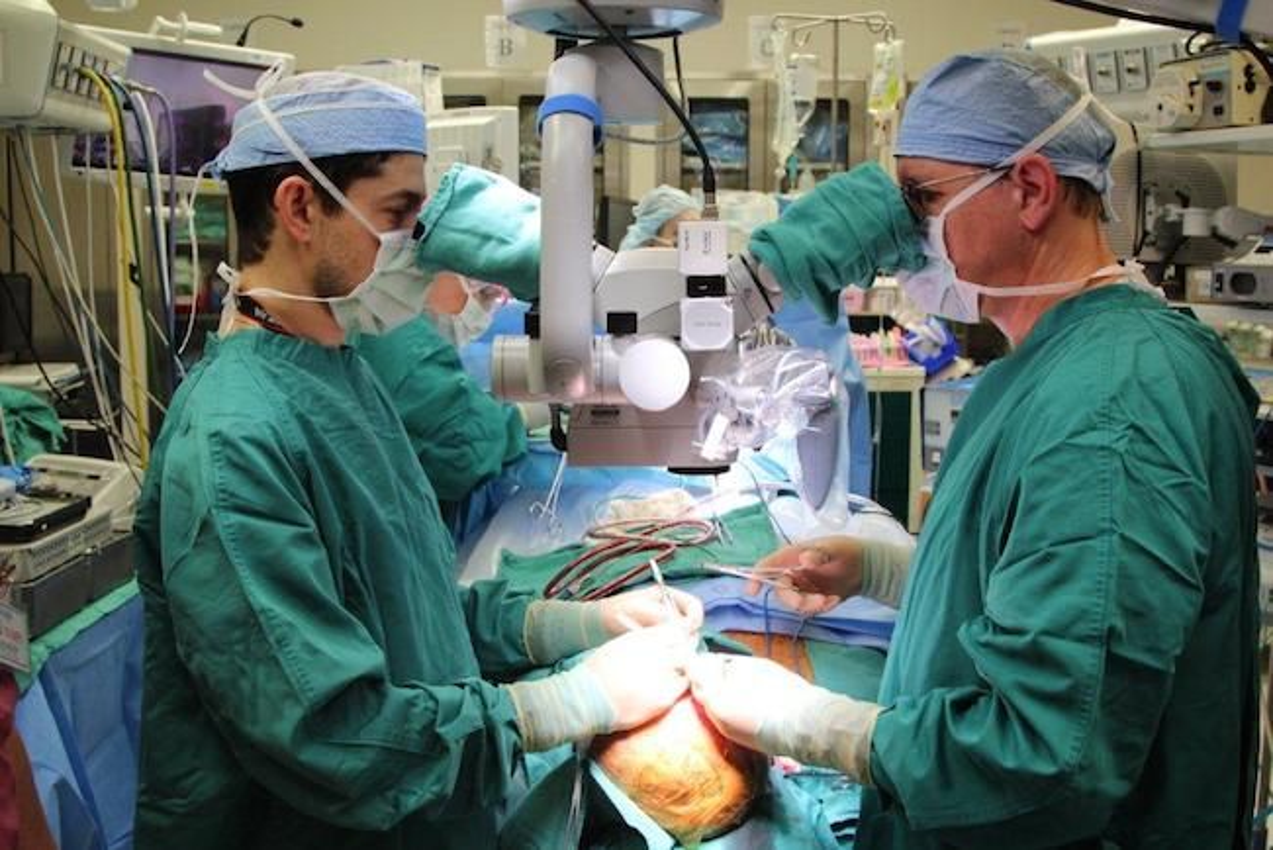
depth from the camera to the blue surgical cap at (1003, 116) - 5.4 feet
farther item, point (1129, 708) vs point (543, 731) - point (543, 731)
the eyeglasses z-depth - 5.7 feet
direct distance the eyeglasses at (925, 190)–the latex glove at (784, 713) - 1.8 feet
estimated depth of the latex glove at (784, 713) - 5.7 feet
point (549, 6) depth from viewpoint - 5.4 feet
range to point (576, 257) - 5.5 feet
